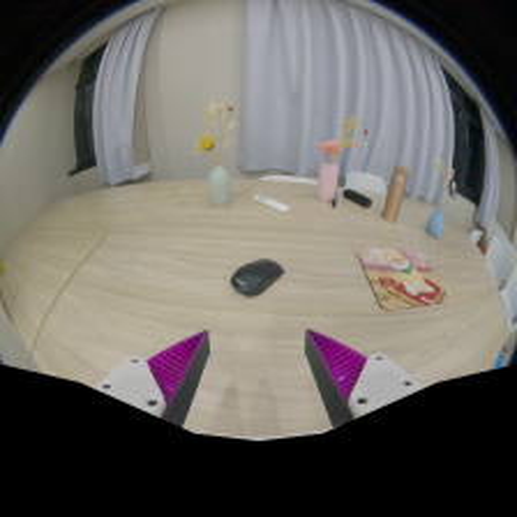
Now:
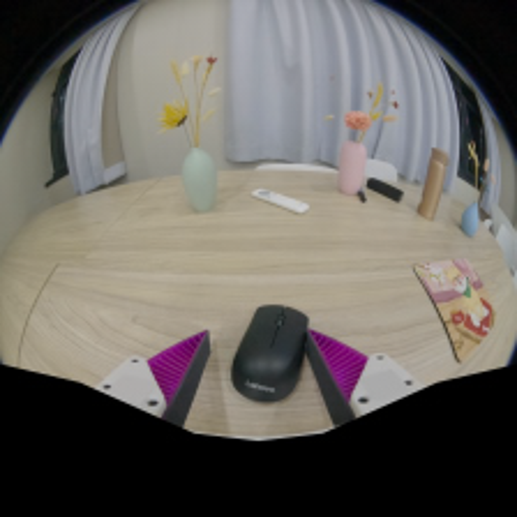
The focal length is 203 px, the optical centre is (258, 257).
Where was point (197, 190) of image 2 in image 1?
[217, 193]
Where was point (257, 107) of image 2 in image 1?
[265, 126]
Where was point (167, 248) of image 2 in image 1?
[197, 226]
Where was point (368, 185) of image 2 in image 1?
[344, 195]
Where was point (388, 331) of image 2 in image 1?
[320, 275]
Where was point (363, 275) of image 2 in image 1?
[313, 247]
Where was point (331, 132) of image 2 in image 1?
hidden
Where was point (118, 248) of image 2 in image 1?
[162, 225]
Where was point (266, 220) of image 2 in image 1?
[260, 215]
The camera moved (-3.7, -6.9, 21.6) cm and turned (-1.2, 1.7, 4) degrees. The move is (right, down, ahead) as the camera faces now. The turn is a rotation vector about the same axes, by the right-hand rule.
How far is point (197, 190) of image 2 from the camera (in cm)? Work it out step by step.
In image 1: (217, 193)
Lens distortion: too large to triangulate
Depth ≈ 36.8 cm
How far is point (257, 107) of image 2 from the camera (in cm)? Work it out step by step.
In image 1: (265, 126)
Lens distortion: too large to triangulate
Depth ≈ 78.9 cm
